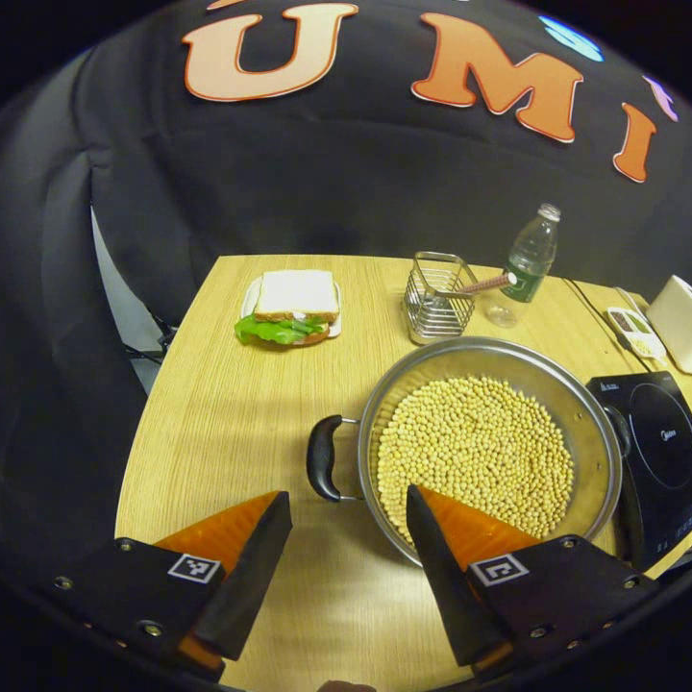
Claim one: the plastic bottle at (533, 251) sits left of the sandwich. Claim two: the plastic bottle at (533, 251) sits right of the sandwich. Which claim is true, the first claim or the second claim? the second claim
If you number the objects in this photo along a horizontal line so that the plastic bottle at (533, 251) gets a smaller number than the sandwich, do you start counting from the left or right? right
